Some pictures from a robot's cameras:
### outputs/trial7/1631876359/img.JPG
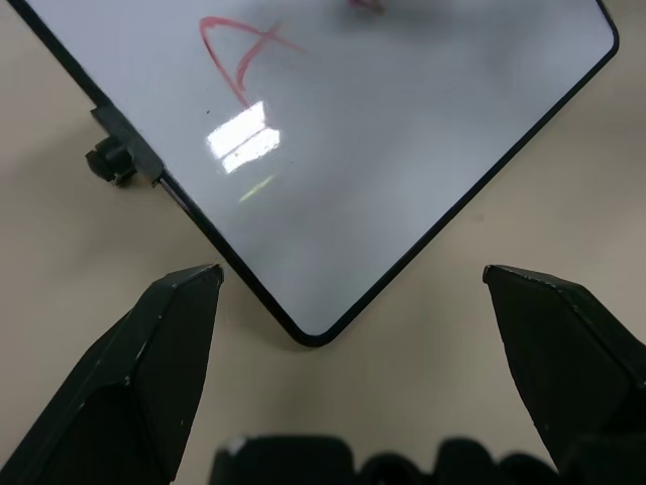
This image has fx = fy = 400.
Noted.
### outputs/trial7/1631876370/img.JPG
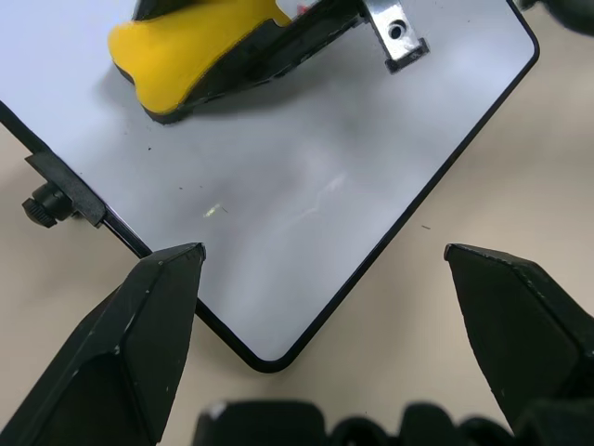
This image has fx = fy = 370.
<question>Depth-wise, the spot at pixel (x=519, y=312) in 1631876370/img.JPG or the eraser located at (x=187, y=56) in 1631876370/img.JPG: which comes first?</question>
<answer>the spot at pixel (x=519, y=312) in 1631876370/img.JPG</answer>
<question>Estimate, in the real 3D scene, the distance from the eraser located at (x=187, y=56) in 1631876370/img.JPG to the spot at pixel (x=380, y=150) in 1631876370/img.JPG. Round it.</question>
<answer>9 centimeters</answer>
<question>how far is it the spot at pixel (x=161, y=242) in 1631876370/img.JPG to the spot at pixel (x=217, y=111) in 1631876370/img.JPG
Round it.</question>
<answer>5 centimeters</answer>
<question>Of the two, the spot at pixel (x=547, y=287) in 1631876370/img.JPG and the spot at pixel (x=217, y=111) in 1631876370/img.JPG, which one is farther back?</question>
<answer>the spot at pixel (x=217, y=111) in 1631876370/img.JPG</answer>
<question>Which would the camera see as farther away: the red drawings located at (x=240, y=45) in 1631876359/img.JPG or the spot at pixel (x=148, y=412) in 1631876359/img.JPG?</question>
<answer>the red drawings located at (x=240, y=45) in 1631876359/img.JPG</answer>
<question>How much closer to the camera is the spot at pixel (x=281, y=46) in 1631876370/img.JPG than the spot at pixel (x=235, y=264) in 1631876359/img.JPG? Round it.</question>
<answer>2 centimeters</answer>
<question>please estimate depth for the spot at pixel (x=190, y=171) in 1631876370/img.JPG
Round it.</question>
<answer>14 centimeters</answer>
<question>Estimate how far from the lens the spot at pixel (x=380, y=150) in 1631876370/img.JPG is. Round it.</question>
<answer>17 centimeters</answer>
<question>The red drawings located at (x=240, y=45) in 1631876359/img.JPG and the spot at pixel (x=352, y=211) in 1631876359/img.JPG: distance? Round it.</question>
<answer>8 centimeters</answer>
